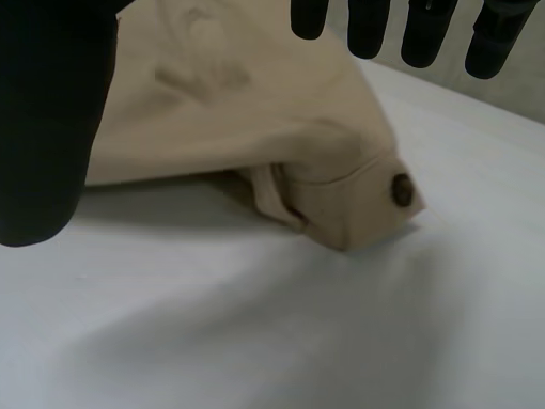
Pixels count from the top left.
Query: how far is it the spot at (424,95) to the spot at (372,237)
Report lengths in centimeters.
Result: The spot at (372,237) lies at a distance from the spot at (424,95) of about 38.9 centimeters.
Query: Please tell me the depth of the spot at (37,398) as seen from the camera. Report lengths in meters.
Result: The spot at (37,398) appears at a camera distance of 0.128 meters.
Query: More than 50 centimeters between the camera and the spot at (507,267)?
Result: Nope.
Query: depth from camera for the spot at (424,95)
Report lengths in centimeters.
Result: The distance between the lens and the spot at (424,95) is 53.6 centimeters.
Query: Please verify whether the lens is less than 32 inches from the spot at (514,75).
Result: Yep.
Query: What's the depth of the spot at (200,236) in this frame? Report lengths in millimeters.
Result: The distance from the camera to the spot at (200,236) is 202 millimeters.
